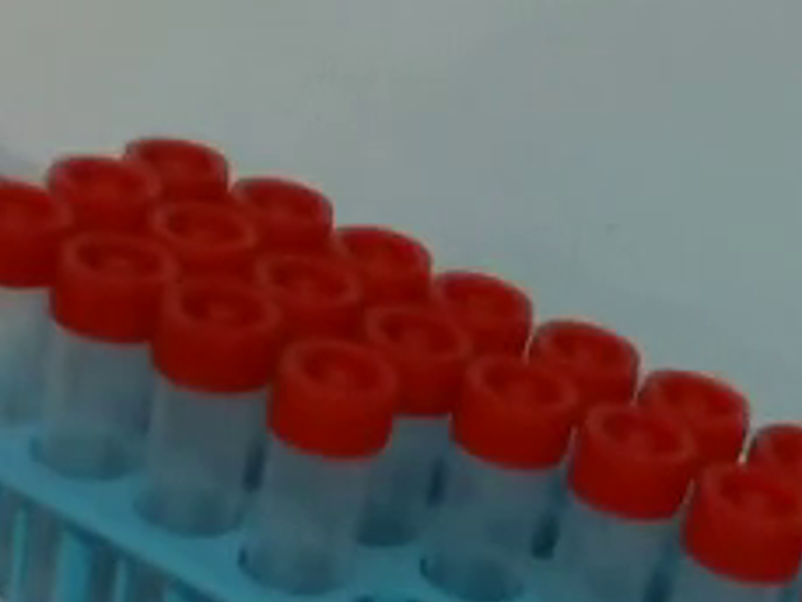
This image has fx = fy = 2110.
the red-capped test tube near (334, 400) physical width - 1 inch
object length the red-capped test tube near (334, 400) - 2 inches
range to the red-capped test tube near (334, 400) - 18 inches
